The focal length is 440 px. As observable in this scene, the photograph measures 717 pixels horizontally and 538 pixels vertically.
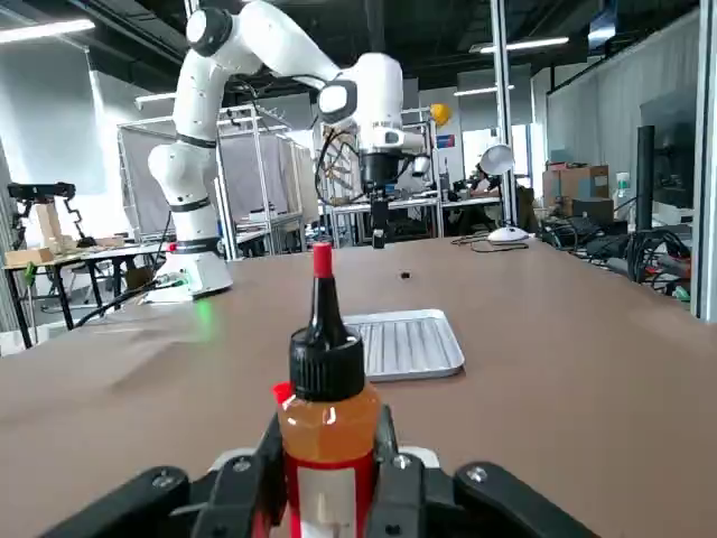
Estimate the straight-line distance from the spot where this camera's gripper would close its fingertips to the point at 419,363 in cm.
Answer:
42.4

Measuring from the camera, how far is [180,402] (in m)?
0.54

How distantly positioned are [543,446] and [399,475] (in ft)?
1.08

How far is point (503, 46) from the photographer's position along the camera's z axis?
162.6cm

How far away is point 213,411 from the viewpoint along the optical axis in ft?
1.66

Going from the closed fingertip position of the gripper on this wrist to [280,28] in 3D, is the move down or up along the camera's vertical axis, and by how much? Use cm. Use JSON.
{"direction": "up", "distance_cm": 50.9}

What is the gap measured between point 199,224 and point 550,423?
0.98 meters

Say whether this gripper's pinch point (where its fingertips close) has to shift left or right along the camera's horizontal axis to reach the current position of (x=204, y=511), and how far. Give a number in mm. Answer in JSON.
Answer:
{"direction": "left", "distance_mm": 22}

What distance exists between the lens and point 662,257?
0.95 m

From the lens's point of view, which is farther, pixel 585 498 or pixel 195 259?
pixel 195 259

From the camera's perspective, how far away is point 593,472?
1.105 ft

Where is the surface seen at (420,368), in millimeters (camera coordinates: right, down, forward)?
(77, 123, 549)

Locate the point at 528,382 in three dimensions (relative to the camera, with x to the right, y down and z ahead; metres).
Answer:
(0.192, 0.128, 0.493)

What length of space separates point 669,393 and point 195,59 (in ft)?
3.50

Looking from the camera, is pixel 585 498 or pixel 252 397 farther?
pixel 252 397

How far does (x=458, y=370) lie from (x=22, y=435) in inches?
20.31

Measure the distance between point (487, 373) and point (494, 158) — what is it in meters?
1.07

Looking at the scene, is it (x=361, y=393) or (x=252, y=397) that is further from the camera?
(x=252, y=397)

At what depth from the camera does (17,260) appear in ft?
9.34

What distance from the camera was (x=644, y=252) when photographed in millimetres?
909

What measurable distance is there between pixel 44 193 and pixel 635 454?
3.82 meters

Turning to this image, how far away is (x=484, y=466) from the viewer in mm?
103

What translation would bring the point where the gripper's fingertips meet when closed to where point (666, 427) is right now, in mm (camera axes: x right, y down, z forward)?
(280, 85, 227)

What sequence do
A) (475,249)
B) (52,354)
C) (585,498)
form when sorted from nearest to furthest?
(585,498) → (52,354) → (475,249)

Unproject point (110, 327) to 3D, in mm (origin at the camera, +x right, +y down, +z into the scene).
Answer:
(-546, 124, 942)

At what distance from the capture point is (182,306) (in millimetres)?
1075

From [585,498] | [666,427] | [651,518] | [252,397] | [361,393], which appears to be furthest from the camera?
[252,397]
